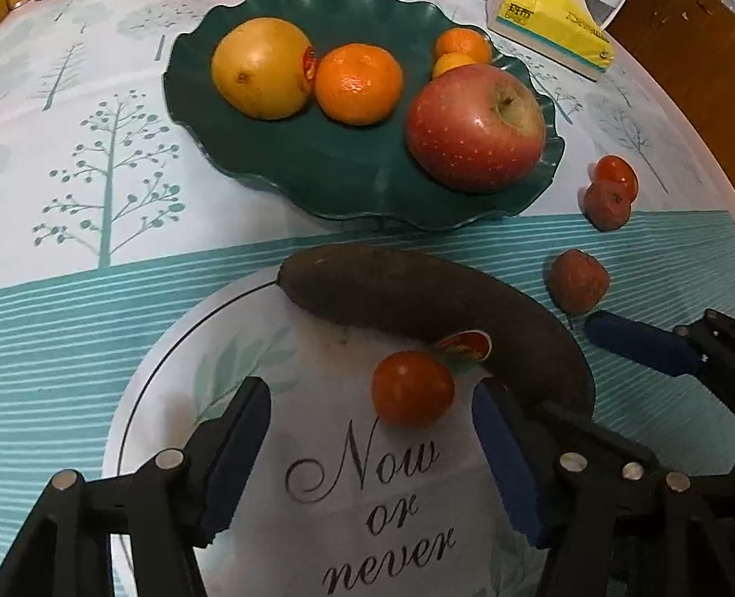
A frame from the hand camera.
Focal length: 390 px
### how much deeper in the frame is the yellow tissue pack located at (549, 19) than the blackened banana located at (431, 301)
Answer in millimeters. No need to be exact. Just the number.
141

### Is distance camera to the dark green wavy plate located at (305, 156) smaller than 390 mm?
yes

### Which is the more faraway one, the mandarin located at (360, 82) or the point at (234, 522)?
mandarin located at (360, 82)

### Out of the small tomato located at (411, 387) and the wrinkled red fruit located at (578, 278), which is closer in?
small tomato

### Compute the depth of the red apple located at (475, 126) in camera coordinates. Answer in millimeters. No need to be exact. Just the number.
140

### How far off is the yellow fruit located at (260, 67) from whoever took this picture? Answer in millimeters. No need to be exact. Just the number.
146

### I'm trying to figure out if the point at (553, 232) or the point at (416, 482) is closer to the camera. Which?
point at (416, 482)

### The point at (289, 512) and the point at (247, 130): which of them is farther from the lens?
point at (247, 130)

